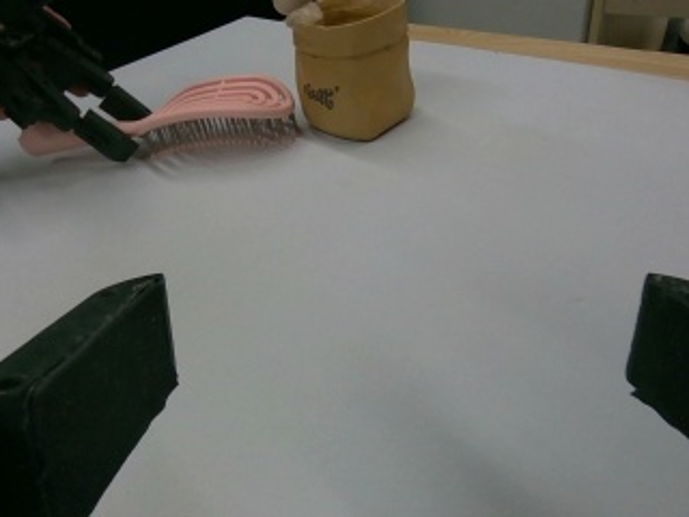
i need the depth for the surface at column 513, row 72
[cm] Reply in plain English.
I'd say 36.7 centimetres.

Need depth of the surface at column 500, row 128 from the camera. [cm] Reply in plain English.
Somewhere near 30.6 centimetres.

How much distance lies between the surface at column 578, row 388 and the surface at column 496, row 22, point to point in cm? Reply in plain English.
It's about 153.4 centimetres.

